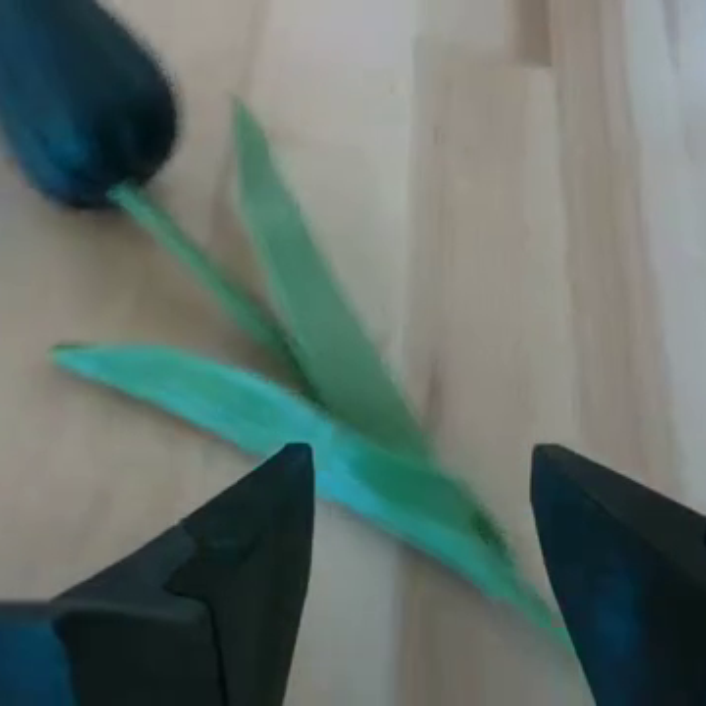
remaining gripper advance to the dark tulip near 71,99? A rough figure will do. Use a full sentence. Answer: Counting only the direction the gripper points, the dark tulip near 71,99 is ahead of the jaw tips by 4 centimetres.
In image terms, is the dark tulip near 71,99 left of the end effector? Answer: Yes.
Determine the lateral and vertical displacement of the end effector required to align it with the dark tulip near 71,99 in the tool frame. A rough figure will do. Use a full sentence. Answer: The sideways and vertical offset from the gripper's axis to the dark tulip near 71,99 is 7 centimetres left and 6 centimetres up.
